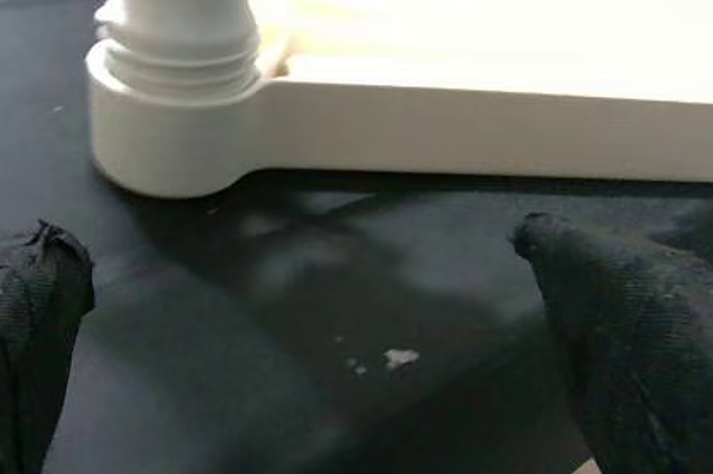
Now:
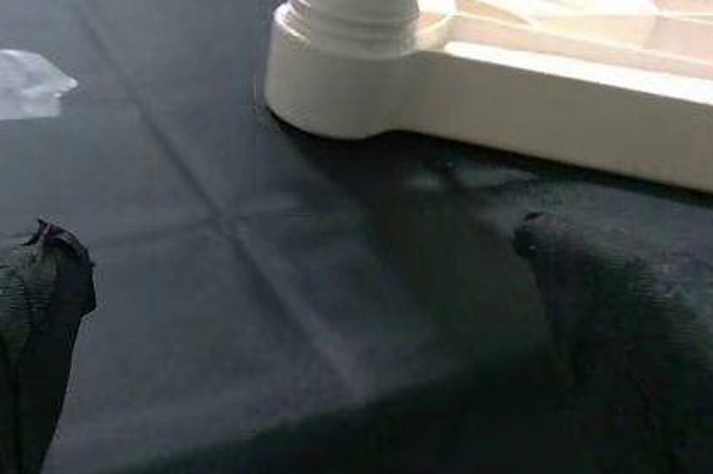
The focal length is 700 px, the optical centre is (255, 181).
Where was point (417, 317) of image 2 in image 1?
[175, 434]
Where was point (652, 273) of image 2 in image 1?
on the gripper
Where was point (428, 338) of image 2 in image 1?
[188, 461]
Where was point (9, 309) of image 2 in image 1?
on the gripper
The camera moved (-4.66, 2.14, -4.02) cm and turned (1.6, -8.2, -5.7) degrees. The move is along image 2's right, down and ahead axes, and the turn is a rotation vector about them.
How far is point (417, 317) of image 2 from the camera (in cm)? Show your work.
Match in image 1: (175, 434)
Lens distortion: small
Corrected for the turn = (175, 434) rotated by (-1.6, 8.2, 5.7) degrees = (249, 450)
Disparity in x = 249 − 417 = -168 px
Pixels from centre = 249 − 255 = -6 px
Depth = (focal length × move right − pixels from centre × move ahead) / disparity = (700 × (-4.66) − (-6) × (-4.02)) / (-168) = (-3262 − 24.12) / (-168) = -3286.12 / (-168) = 19.6 cm
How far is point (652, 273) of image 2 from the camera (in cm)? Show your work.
Match in image 1: it moves with the camera, so can't triangulate
Depth ≈ 7.7 cm
